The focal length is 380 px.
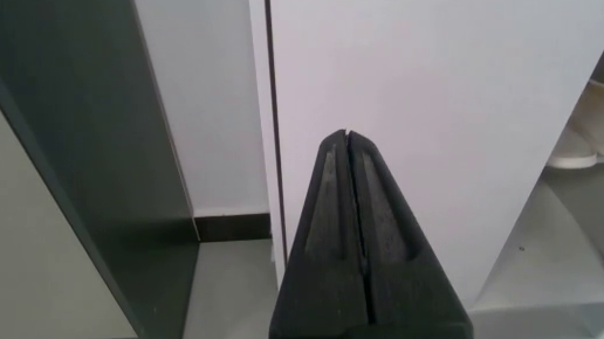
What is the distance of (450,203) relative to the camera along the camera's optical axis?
32.4 cm

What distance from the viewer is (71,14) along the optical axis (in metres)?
0.310

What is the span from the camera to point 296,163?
287mm

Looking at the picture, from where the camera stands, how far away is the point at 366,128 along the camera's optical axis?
26.6 cm

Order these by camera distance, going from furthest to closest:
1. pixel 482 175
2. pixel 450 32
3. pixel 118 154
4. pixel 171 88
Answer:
pixel 171 88 → pixel 118 154 → pixel 482 175 → pixel 450 32

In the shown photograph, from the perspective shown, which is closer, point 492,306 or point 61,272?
point 61,272

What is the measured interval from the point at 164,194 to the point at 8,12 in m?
0.309

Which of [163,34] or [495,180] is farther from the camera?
[163,34]

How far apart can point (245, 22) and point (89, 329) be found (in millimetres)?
386

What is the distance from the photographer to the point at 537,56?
0.237 meters

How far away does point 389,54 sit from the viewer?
23.0 centimetres

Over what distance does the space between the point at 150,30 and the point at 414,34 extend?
353mm

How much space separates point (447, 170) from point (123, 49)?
0.344 m

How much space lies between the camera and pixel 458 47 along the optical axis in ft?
0.753

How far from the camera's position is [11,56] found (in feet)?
0.797

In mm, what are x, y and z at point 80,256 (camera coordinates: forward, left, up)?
(344, 195, -77)

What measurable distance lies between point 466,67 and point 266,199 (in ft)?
1.477

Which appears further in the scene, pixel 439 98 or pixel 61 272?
pixel 61 272

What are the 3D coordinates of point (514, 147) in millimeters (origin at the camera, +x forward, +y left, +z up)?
(287, -164, 17)

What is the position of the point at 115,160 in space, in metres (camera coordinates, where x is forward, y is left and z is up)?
(0.380, 0.182, 0.009)

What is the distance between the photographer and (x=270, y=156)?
0.954 feet

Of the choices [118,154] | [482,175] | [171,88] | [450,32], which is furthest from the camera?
[171,88]

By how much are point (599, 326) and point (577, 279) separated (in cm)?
9.1
